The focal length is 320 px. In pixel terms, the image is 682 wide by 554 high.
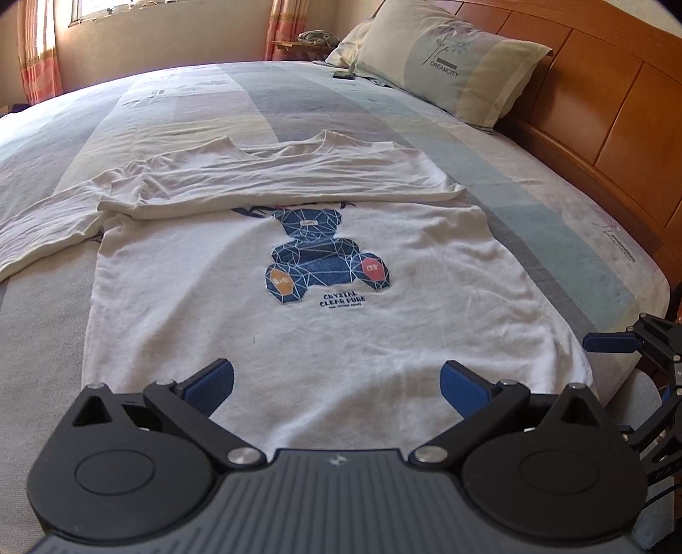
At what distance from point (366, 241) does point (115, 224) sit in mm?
253

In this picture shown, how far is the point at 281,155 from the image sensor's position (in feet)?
1.351

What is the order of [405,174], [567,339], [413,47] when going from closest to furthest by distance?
1. [567,339]
2. [405,174]
3. [413,47]

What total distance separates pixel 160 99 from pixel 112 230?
0.569 metres

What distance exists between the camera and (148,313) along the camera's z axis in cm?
20.4

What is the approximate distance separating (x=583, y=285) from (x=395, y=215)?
0.901ft

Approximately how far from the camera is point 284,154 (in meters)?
0.413

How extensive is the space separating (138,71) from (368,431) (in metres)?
2.608

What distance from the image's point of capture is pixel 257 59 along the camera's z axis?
1.918 meters

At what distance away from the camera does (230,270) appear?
0.806 ft

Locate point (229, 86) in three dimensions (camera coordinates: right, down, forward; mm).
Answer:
(-296, -552, 708)

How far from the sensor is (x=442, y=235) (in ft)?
1.077

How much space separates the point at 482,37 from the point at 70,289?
1.068m

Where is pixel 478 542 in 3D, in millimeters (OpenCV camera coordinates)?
(24, 43, 37)

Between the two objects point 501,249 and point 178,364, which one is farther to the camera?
point 501,249

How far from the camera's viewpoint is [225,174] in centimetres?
34.8

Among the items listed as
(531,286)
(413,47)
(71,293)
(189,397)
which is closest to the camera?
(189,397)

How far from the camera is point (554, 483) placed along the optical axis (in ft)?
0.146

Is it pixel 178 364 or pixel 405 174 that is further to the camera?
pixel 405 174

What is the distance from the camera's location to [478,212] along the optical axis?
355 mm

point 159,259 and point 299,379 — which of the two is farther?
point 159,259

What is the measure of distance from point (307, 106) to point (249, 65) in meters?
0.819

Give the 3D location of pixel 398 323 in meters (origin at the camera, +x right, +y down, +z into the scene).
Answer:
(0.047, 0.027, 0.241)
